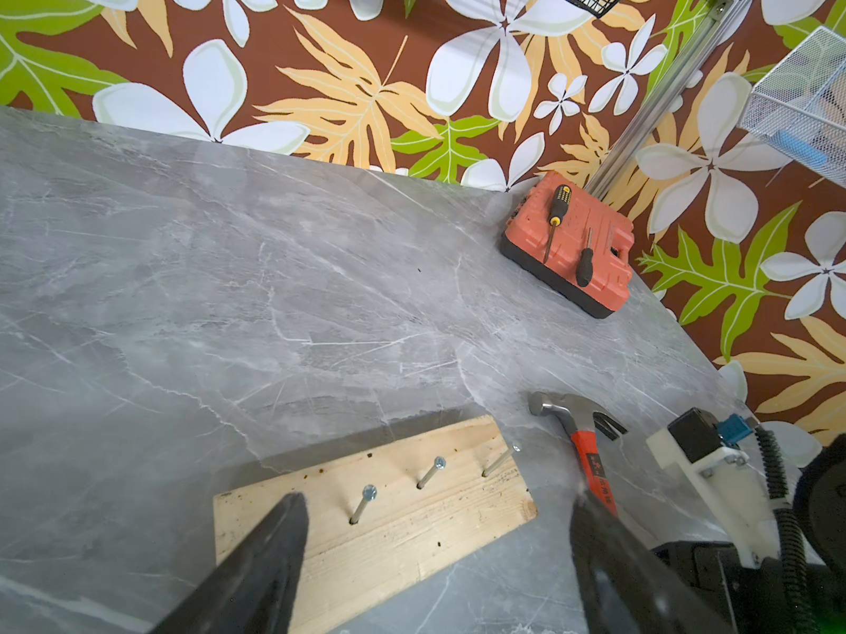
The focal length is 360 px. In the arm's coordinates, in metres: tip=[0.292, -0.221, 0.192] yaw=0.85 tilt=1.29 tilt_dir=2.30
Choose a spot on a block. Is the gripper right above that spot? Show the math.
Block: pixel (399, 520)
Spot straight below the gripper: (333, 607)
Error right in the image ≈ 0.032 m
Error up in the image ≈ 0.042 m
Image right, in the arm's axes = (cos(yaw), sin(yaw)) = (cos(0.85), sin(0.85)) = (0.660, 0.751)
Image up, in the arm's axes = (-sin(yaw), cos(yaw)) = (-0.751, 0.660)
Move = error right × image right + error up × image up = 0.032 × (0.660, 0.751) + 0.042 × (-0.751, 0.660) = (-0.010, 0.052) m
Goal = tip + move = (0.292, -0.221) + (-0.010, 0.052) = (0.282, -0.169) m
Distance to move = √((-0.010)² + 0.052²) = 0.053 m
Lined up (within 0.02 m)? 0.053 ≥ 0.02, so no
